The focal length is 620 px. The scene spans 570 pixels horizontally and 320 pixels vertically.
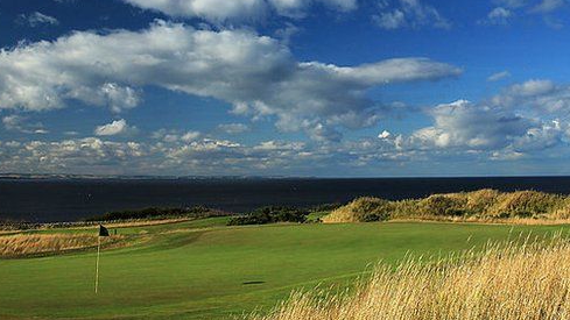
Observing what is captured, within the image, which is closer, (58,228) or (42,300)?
(42,300)

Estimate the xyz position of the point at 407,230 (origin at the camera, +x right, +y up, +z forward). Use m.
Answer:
(4.28, -2.46, 22.04)

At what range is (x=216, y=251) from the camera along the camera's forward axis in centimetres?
1926

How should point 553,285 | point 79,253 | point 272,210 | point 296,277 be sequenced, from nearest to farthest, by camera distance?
point 553,285, point 296,277, point 79,253, point 272,210

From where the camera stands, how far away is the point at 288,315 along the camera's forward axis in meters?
7.63

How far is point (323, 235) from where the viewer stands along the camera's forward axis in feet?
72.2

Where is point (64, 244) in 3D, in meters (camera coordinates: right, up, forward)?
(-10.08, -3.85, 28.36)

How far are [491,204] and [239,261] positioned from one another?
86.5ft

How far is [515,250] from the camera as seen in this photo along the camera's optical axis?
11.9m

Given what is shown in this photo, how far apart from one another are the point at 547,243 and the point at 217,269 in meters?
8.21

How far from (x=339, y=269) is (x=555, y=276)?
7.07 m

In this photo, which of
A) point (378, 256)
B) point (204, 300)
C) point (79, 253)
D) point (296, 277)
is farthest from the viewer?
point (79, 253)

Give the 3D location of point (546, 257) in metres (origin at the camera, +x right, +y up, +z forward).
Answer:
(3.84, -1.43, 9.34)

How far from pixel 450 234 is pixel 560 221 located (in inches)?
405

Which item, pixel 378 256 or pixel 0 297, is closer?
pixel 0 297

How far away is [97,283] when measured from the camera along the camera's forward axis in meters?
13.0

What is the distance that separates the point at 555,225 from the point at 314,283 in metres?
15.1

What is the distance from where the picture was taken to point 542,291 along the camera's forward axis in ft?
23.9

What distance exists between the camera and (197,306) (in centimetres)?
1047

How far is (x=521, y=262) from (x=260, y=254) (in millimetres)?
10348

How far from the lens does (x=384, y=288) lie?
25.0 ft

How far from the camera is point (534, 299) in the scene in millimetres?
7009

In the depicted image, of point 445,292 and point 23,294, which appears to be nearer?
point 445,292
